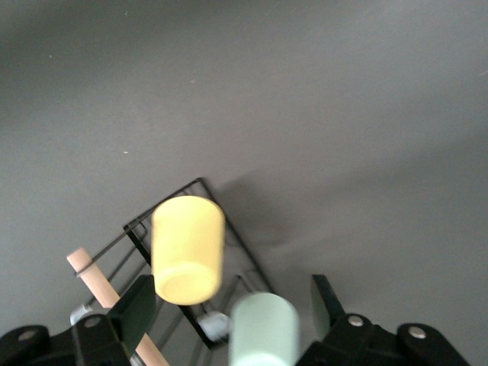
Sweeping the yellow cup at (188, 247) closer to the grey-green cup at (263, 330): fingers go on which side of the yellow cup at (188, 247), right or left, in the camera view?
Left
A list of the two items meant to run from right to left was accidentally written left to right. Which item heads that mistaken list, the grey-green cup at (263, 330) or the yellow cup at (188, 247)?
The yellow cup
